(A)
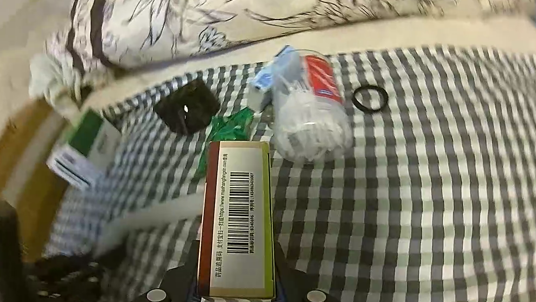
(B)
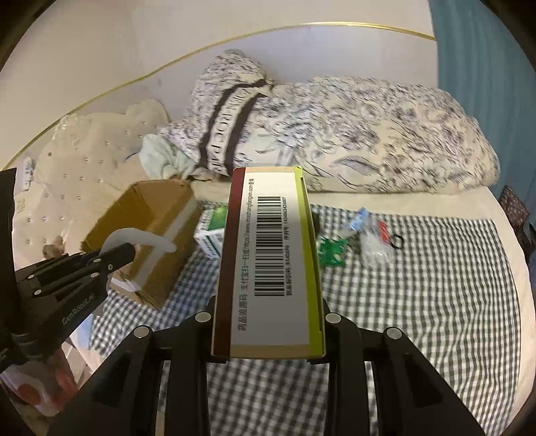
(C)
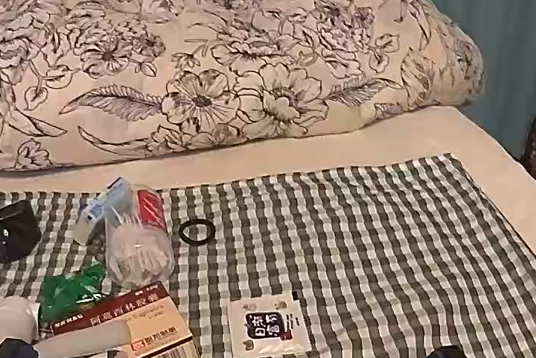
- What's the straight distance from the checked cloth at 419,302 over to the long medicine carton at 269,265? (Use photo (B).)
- Between the checked cloth at 419,302 and the long medicine carton at 269,265, the distance is 36.4 cm.
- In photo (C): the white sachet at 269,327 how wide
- The span of the white sachet at 269,327 from edge to edge is 6.4 cm.
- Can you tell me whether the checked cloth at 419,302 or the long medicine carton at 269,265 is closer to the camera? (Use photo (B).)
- For the checked cloth at 419,302 versus the long medicine carton at 269,265, closer to the camera is the long medicine carton.
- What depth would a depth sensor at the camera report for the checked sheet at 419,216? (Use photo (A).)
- As far as I can tell, the checked sheet at 419,216 is 14.7 cm from the camera.
